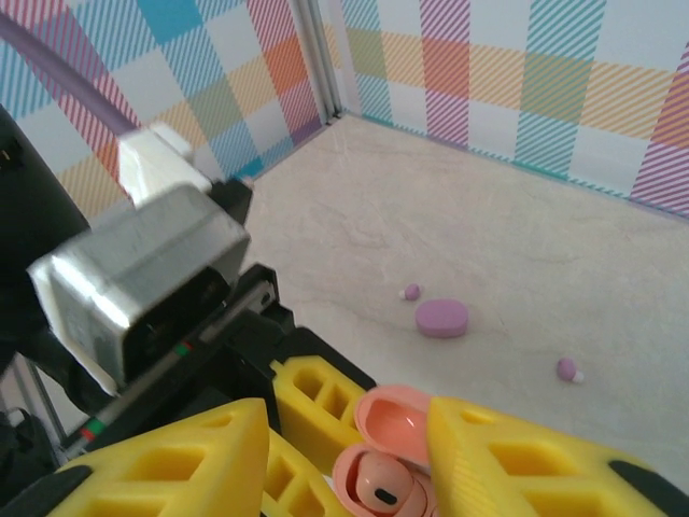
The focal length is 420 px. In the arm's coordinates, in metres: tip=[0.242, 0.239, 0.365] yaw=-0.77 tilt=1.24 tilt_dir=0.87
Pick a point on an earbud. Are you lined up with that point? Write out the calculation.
Earbud: at (389, 490)
Where the gripper would land if it went straight down: (371, 475)
Error right in the image ≈ 0.004 m
Error up in the image ≈ -0.004 m
Image right, in the arm's axes = (cos(yaw), sin(yaw)) = (cos(-0.77), sin(-0.77)) = (0.718, -0.696)
Image up, in the arm's axes = (-sin(yaw), cos(yaw)) = (0.696, 0.718)
Move = error right · image right + error up · image up = 0.004 · (0.718, -0.696) + (-0.004) · (0.696, 0.718) = (0.000, -0.006) m
New position = tip + move = (0.242, 0.239) + (0.000, -0.006) = (0.242, 0.233) m
Distance to move = √(0.000² + (-0.006)²) = 0.006 m
Lined up (within 0.02 m)? 0.006 < 0.02, so yes
